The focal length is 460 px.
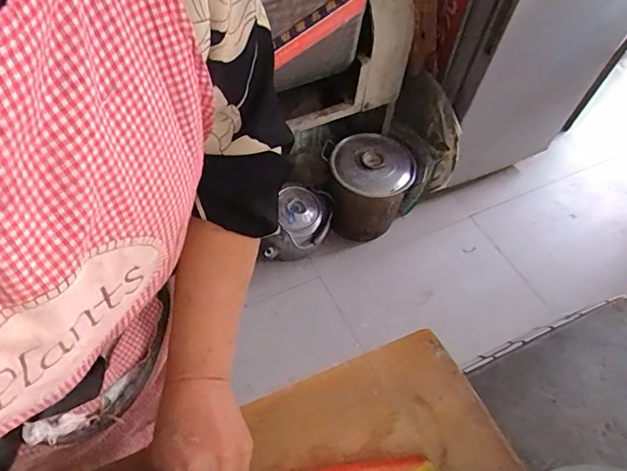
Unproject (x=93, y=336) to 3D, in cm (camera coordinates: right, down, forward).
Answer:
(-12.1, 5.5, 24.4)

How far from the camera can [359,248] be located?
1672 mm

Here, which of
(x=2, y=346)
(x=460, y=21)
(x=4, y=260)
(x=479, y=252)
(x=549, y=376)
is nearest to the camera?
(x=4, y=260)

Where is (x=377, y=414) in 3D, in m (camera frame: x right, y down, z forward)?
(0.062, 0.176, 0.460)

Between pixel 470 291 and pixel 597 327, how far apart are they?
107.4 centimetres

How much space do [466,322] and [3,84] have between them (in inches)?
61.57

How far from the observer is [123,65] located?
7.57 inches

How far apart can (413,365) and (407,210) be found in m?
1.27

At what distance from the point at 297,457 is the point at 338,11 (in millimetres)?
1028

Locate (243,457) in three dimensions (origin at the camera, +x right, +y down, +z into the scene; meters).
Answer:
(-0.055, 0.173, 0.355)

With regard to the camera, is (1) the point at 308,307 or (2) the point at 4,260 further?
(1) the point at 308,307

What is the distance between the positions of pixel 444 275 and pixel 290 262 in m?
0.55

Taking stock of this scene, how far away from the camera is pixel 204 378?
37.8 centimetres

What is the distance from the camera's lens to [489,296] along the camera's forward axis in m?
1.60

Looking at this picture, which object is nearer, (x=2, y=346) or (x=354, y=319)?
(x=2, y=346)

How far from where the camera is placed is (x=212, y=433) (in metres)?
0.35

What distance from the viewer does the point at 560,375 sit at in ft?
1.73

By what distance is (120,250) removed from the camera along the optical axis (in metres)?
0.21

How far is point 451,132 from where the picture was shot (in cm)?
142.3

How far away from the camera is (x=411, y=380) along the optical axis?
1.569 feet

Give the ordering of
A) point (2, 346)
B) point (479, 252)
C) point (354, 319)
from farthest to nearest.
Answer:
point (479, 252) → point (354, 319) → point (2, 346)

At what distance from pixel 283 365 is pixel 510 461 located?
1046mm
